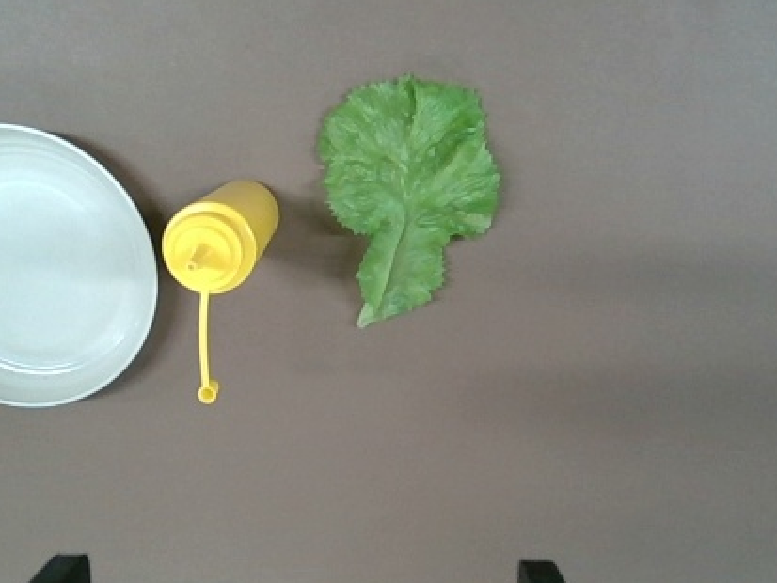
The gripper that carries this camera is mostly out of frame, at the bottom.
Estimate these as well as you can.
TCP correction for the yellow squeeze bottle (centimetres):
left: 5.8 / up: 7.0
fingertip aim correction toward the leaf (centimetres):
right: 4.8 / up: 11.7
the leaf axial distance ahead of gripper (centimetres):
32.8
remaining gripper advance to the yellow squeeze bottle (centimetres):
20.3
